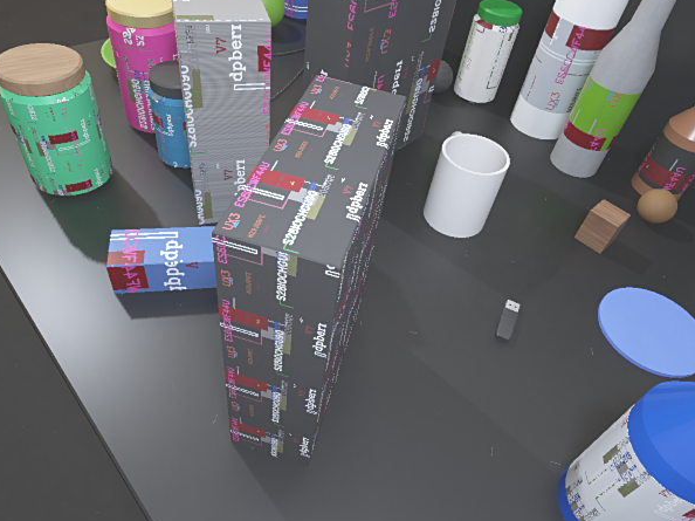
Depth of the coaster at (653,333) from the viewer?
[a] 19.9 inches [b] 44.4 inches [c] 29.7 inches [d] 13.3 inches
a
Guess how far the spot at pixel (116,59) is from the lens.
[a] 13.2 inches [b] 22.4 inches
b
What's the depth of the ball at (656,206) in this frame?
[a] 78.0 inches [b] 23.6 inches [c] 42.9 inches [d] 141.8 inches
b
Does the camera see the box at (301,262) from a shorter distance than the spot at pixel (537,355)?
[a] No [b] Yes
b
